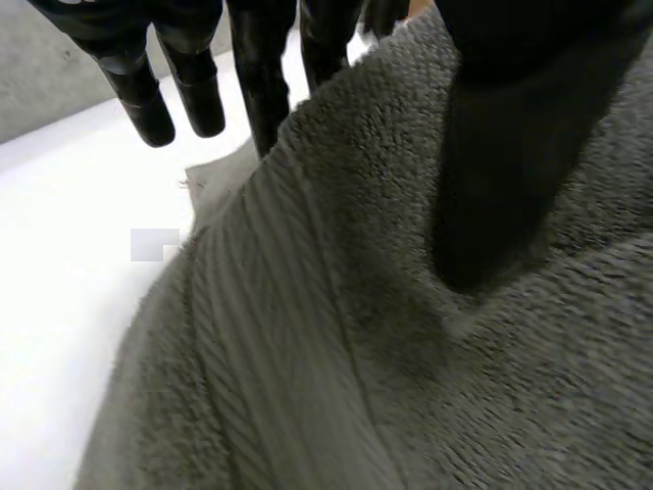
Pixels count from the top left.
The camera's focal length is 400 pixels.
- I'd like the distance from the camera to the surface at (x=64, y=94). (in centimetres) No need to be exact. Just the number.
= 59
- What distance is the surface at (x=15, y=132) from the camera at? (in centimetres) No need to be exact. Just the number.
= 55
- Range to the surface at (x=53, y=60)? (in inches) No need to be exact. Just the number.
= 22
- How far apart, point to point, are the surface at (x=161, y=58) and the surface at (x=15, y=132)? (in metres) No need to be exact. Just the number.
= 0.26
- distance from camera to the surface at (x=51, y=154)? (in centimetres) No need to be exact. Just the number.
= 48
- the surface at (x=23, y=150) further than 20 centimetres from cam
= yes
